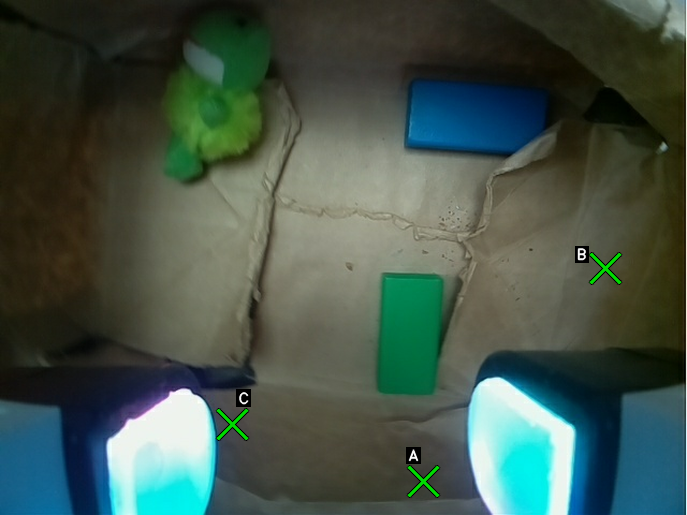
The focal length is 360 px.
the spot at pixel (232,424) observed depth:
190 mm
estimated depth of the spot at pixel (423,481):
181 mm
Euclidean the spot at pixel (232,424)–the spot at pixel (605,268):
204 mm
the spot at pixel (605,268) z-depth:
158 mm
